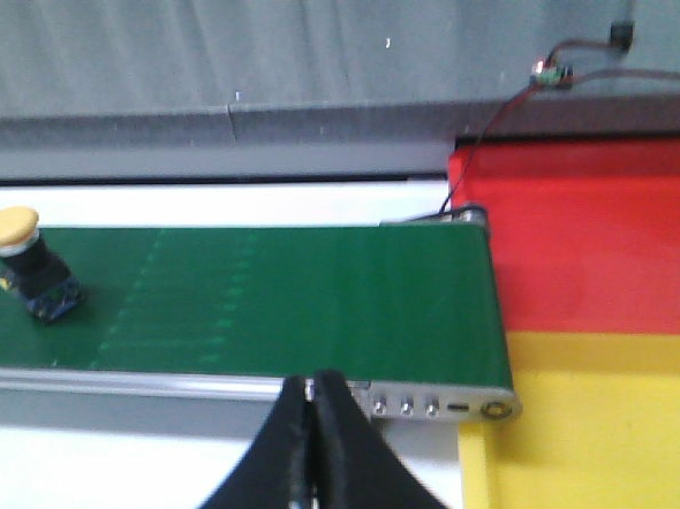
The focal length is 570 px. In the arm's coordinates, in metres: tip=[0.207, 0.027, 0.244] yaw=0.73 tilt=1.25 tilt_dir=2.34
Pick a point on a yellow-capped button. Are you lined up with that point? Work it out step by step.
Yellow-capped button: pixel (7, 227)
Where the gripper would land if it went straight down: below the image
Offset right in the image ≈ -0.206 m
Offset up in the image ≈ 0.224 m
Image right, in the arm's axes = (cos(yaw), sin(yaw)) = (cos(0.73), sin(0.73)) = (0.745, 0.667)
Image up, in the arm's axes = (-sin(yaw), cos(yaw)) = (-0.667, 0.745)
Move = offset right · image right + offset up · image up = -0.206 · (0.745, 0.667) + 0.224 · (-0.667, 0.745) = (-0.303, 0.029) m
Goal = tip + move = (0.207, 0.027) + (-0.303, 0.029) = (-0.096, 0.056) m
Length of the move = √((-0.303)² + 0.029²) = 0.304 m
Lined up (within 0.02 m)? 0.304 ≥ 0.02, so no
